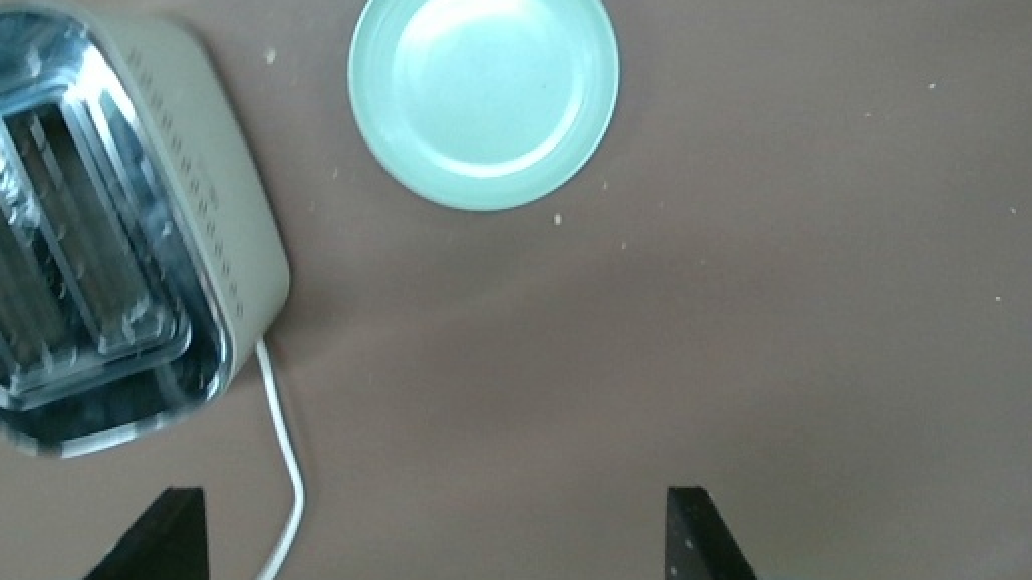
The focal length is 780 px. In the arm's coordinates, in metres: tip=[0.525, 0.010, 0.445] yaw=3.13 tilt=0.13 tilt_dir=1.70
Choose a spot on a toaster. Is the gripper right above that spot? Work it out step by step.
Toaster: pixel (61, 231)
Where the gripper would land: (463, 164)
Gap right in the image ≈ -0.221 m
Gap up in the image ≈ -0.004 m
Image right, in the arm's axes = (cos(yaw), sin(yaw)) = (cos(3.13), sin(3.13)) = (-1.000, 0.012)
Image up, in the arm's axes = (-sin(yaw), cos(yaw)) = (-0.012, -1.000)
Move = gap right * image right + gap up * image up = -0.221 * (-1.000, 0.012) + (-0.004) * (-0.012, -1.000) = (0.221, 0.001) m
New position = tip + move = (0.525, 0.010) + (0.221, 0.001) = (0.746, 0.011) m
Distance to move = sqrt(0.221^2 + 0.001^2) = 0.221 m
Lined up (within 0.02 m)? 0.221 >= 0.02, so no
